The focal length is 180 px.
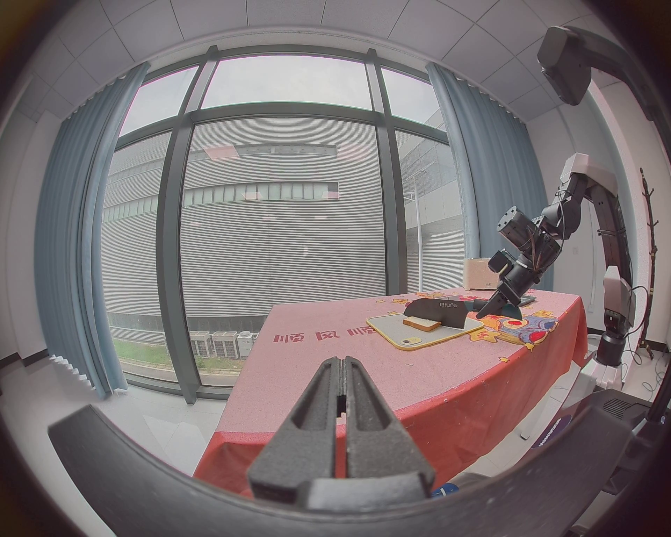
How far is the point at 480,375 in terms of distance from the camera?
19.7cm

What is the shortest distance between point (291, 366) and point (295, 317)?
0.871 feet

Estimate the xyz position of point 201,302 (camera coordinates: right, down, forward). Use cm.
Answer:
(-87.6, 22.0, 101.8)

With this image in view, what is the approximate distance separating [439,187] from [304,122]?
45.93 inches

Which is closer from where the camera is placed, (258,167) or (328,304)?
(328,304)

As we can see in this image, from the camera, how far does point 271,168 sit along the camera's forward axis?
1060mm

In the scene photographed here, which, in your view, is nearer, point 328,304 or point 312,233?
point 328,304

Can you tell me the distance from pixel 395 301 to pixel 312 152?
1.078m

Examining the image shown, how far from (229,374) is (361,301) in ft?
3.683

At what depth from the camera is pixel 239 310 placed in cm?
107.6

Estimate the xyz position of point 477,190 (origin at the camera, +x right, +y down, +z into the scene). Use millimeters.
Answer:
(1048, -575, 1072)

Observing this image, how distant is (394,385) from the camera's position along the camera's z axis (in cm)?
21.4

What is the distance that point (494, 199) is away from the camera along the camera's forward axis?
1.026 meters

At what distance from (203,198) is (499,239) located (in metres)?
2.052

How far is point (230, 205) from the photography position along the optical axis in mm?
1023

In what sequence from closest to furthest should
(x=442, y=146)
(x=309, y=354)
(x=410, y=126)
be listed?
(x=309, y=354) < (x=410, y=126) < (x=442, y=146)

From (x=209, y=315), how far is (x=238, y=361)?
1.227 ft

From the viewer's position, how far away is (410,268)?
4.163ft

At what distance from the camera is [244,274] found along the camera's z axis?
1.069 meters

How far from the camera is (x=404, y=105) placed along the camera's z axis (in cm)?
121.3

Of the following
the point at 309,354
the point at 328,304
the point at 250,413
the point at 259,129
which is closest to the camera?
the point at 250,413

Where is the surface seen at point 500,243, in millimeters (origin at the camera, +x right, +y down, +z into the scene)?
(1197, -179, 1032)

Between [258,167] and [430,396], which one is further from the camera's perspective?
[258,167]
